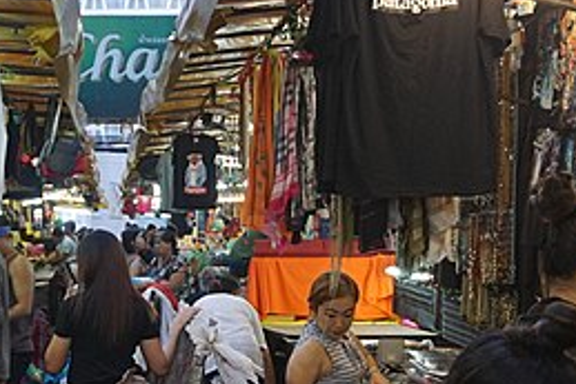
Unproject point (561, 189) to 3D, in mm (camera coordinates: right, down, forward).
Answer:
(725, -4, 3027)

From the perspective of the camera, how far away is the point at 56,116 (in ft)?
42.8

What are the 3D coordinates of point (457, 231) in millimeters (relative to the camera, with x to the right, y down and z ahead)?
(1046, 253, 7003)

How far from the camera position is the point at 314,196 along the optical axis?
6.58 m

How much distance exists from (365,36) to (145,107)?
465cm

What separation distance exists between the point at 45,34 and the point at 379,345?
10.7 ft

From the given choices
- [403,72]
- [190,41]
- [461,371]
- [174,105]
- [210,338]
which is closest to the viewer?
[461,371]

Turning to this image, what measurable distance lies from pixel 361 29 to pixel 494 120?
2.47 ft

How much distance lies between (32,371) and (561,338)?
22.0 feet

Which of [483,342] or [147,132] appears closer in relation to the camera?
[483,342]

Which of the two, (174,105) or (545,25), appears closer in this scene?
(545,25)

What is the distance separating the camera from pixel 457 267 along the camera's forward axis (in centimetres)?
737

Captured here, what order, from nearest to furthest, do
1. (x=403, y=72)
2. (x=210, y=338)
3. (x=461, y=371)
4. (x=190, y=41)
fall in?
(x=461, y=371), (x=403, y=72), (x=190, y=41), (x=210, y=338)

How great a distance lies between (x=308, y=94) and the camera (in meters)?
6.58

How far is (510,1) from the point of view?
6.28m

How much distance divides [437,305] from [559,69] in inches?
131

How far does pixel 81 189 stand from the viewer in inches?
1052

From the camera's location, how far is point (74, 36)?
6.66 metres

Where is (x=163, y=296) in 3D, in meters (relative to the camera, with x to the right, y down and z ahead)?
(-1.01, 0.85, 8.87)

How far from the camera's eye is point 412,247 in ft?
18.1

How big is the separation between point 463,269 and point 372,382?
1.63 meters

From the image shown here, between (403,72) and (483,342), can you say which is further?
(403,72)

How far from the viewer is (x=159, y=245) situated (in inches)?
660
